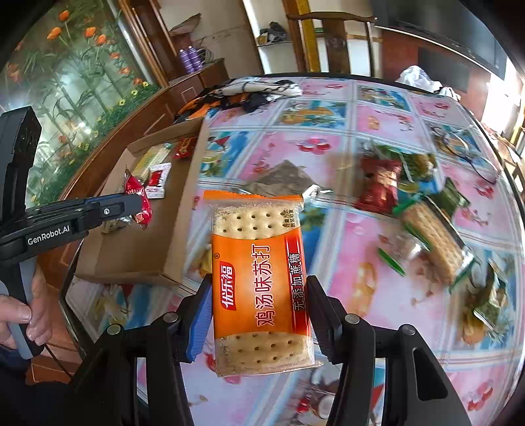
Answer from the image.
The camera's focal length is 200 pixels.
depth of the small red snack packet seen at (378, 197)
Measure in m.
0.187 m

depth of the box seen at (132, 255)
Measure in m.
0.242 m

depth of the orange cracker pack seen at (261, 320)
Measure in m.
0.099 m

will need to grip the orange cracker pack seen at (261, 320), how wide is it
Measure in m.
0.052 m

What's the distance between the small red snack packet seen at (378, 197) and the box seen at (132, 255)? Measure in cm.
31.9 cm

